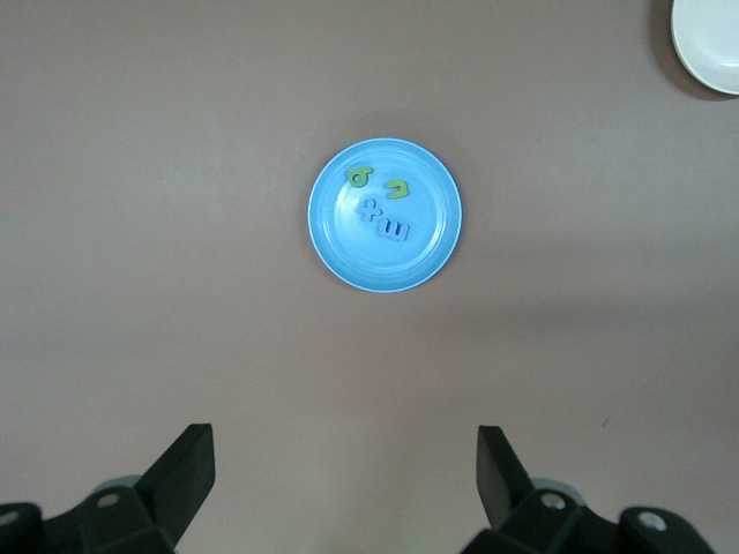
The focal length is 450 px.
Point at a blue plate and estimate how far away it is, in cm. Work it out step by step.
Location: (433, 247)
Opposite edges: (384, 137), (384, 292)
Span in the image = 292 - 137 = 155 px
Actual span: about 20.0 cm
Depth = focal length * actual span / span in the image = 450 * 20.0 / 155 = 58.1 cm
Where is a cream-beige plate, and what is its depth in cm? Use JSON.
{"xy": [710, 47], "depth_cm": 55.1}
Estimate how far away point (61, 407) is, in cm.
65.7
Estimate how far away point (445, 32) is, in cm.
56.5
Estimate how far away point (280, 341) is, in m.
0.636
